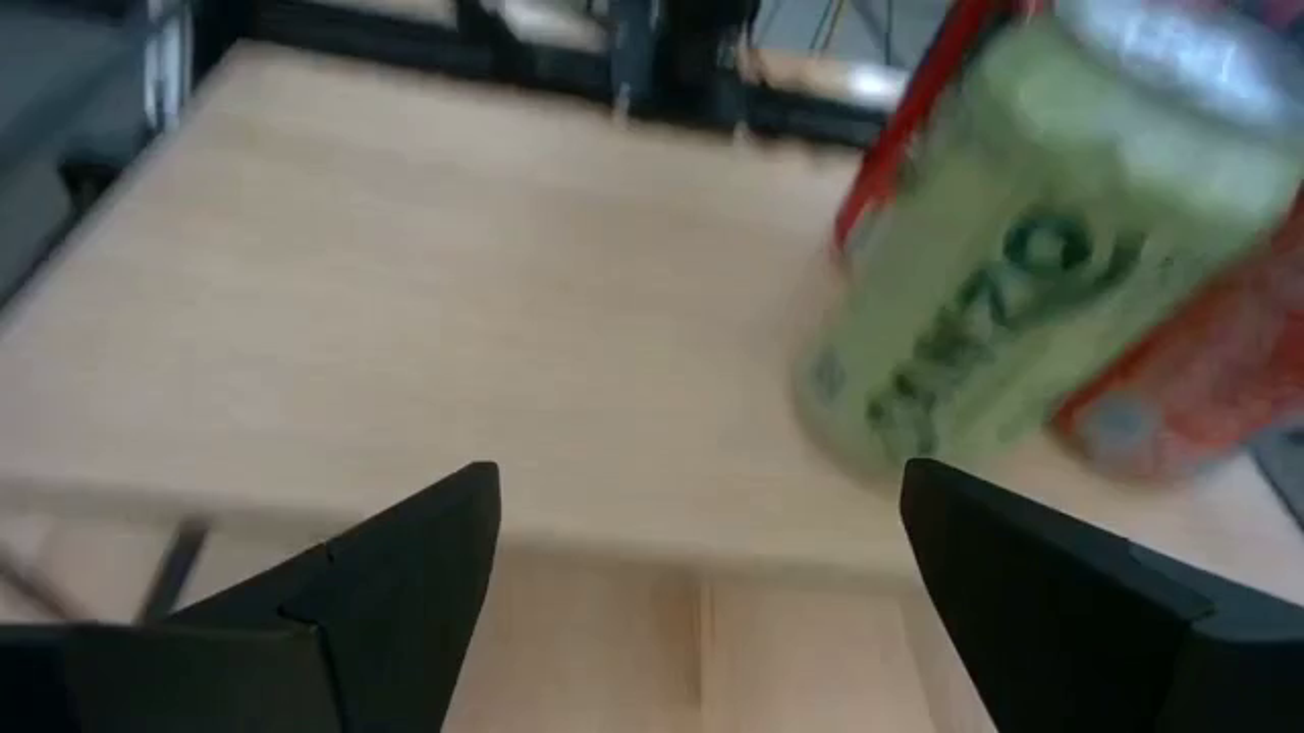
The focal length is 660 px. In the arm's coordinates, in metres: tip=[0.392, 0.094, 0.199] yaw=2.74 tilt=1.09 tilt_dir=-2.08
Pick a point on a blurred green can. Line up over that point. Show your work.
Blurred green can: pixel (979, 286)
Going straight down, the gripper lands at: (633, 629)
Offset right in the picture ≈ 0.061 m
Offset up in the picture ≈ 0.051 m
Picture right, in the arm's axes = (cos(yaw), sin(yaw)) = (cos(2.74), sin(2.74)) = (-0.920, 0.391)
Picture up, in the arm's axes = (-sin(yaw), cos(yaw)) = (-0.391, -0.920)
Move = offset right × picture right + offset up × picture up = 0.061 × (-0.920, 0.391) + 0.051 × (-0.391, -0.920) = (-0.076, -0.023) m
Target = tip + move = (0.392, 0.094) + (-0.076, -0.023) = (0.316, 0.071) m
Distance to move = √((-0.076)² + (-0.023)²) = 0.079 m
Lined up already (within 0.02 m)? 0.079 ≥ 0.02, so no
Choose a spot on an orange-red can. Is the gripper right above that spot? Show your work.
Orange-red can: pixel (1192, 367)
Going straight down, the gripper lands at: (633, 629)
Offset right in the picture ≈ 0.153 m
Offset up in the picture ≈ 0.066 m
Picture right, in the arm's axes = (cos(yaw), sin(yaw)) = (cos(2.74), sin(2.74)) = (-0.920, 0.391)
Picture up, in the arm's axes = (-sin(yaw), cos(yaw)) = (-0.391, -0.920)
Move = offset right × picture right + offset up × picture up = 0.153 × (-0.920, 0.391) + 0.066 × (-0.391, -0.920) = (-0.167, -0.001) m
Target = tip + move = (0.392, 0.094) + (-0.167, -0.001) = (0.225, 0.093) m
Distance to move = √((-0.167)² + (-0.001)²) = 0.167 m
Lined up (within 0.02 m)? 0.167 ≥ 0.02, so no
